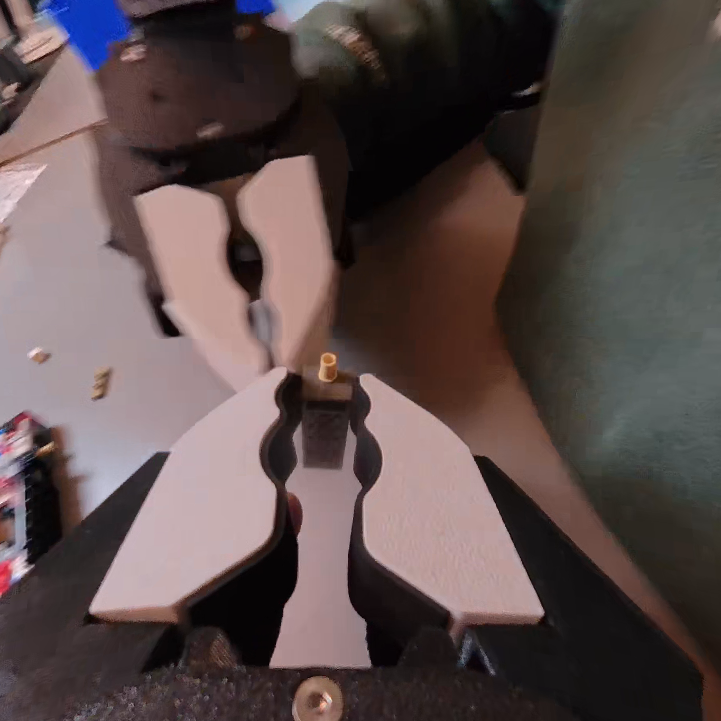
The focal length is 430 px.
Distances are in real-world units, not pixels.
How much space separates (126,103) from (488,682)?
196 mm

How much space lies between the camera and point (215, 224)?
0.500 feet

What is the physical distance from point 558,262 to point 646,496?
0.095m

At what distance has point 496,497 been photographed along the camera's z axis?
0.272ft

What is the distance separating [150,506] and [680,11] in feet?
0.622

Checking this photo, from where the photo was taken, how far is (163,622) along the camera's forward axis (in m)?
0.055

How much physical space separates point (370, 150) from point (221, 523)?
0.286 m

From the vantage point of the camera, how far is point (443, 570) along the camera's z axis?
0.067 metres

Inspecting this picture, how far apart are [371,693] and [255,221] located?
0.145 m

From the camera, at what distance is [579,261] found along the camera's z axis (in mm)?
177

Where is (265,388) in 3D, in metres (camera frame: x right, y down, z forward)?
(-0.027, 0.009, 0.113)

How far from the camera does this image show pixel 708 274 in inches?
5.00

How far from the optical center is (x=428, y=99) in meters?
0.299

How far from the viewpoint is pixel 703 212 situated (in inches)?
5.11

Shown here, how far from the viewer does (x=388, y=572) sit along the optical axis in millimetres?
65

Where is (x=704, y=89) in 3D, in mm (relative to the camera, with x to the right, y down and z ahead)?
(90, -70, 133)

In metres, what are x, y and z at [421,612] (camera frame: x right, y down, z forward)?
(0.009, 0.039, 0.061)
